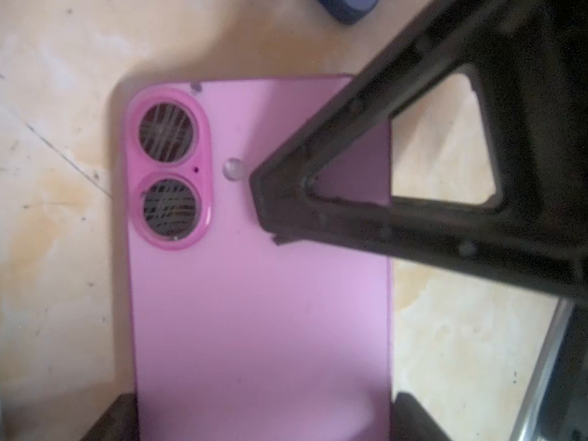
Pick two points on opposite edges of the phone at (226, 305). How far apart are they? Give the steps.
Physical span ≈ 6.9 cm
Opposite edges: (131, 309), (391, 299)
Span in the image = sqrt((391 - 131)^2 + (309 - 299)^2) = 260 px
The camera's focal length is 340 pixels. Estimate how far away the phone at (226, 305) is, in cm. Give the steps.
Depth = focal length * physical span / span in the image = 340 * 6.9 / 260 = 9.0 cm
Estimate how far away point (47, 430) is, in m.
0.089
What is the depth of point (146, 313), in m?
0.088
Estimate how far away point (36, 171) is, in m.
0.087
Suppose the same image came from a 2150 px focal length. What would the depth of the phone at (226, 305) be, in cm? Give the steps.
Depth = focal length * physical span / span in the image = 2150 * 6.9 / 260 = 57.1 cm
